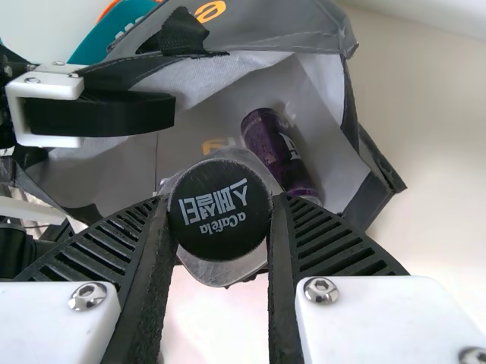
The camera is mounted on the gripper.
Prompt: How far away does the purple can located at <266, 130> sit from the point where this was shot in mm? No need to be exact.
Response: 350 mm

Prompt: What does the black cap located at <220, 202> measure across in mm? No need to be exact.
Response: 37 mm

